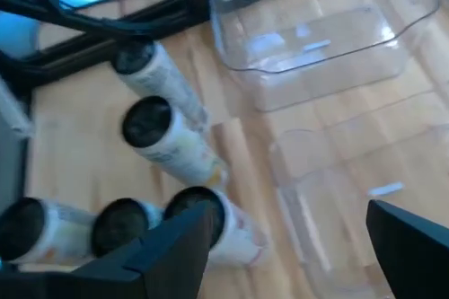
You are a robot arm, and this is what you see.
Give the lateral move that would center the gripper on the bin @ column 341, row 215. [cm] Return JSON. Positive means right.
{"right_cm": 8.1}
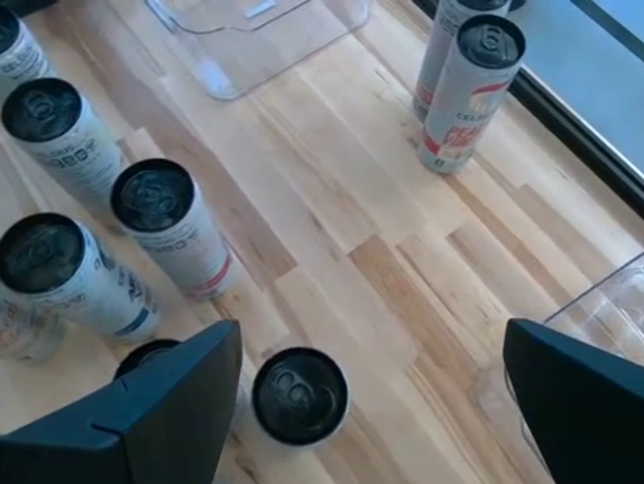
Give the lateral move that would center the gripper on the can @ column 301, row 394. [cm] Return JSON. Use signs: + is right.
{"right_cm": -3.0}
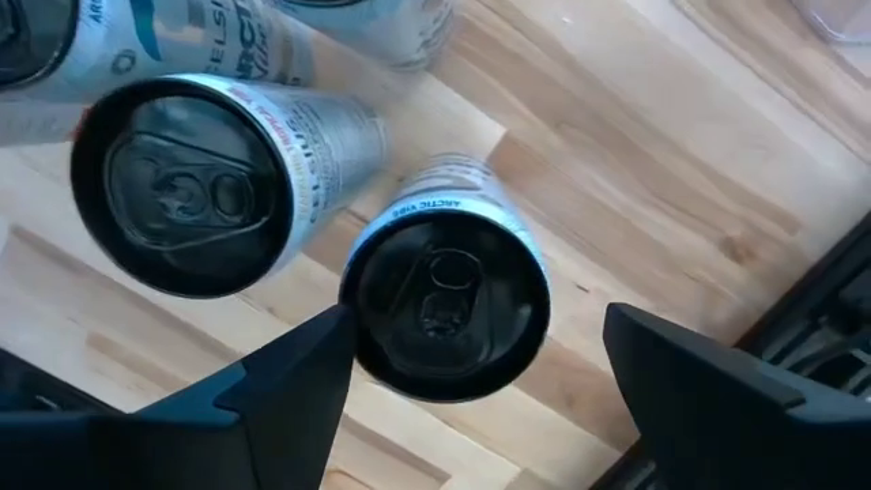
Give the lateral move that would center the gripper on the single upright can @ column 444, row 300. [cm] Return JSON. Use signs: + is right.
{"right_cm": -1.0}
